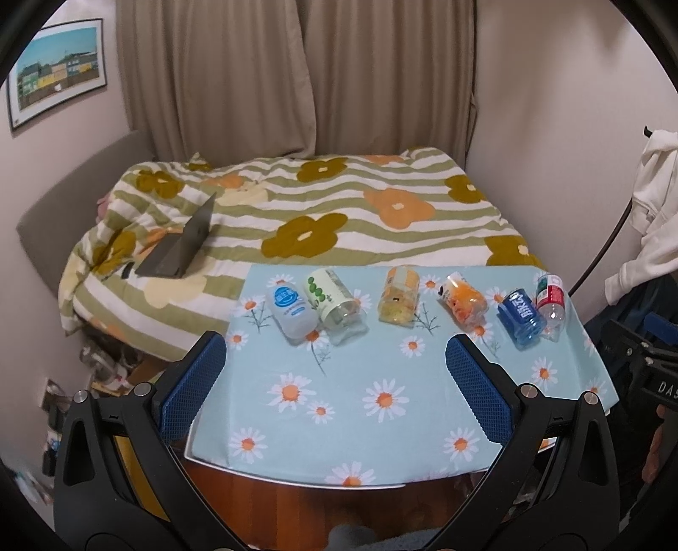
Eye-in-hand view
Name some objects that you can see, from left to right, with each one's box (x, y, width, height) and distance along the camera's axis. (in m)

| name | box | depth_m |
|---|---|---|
| floral blanket | [58, 147, 482, 213] | 1.009 |
| laptop | [135, 194, 81, 84] | 0.814 |
| clear plastic bottle | [267, 282, 52, 60] | 0.364 |
| beige curtain | [298, 0, 177, 166] | 1.205 |
| clear plastic bottle | [303, 268, 65, 77] | 0.376 |
| yellow plastic bottle | [378, 266, 42, 60] | 0.381 |
| clear plastic bottle | [439, 272, 50, 56] | 0.373 |
| blue plastic bottle | [498, 289, 49, 61] | 0.344 |
| clear plastic bottle | [536, 273, 30, 69] | 0.362 |

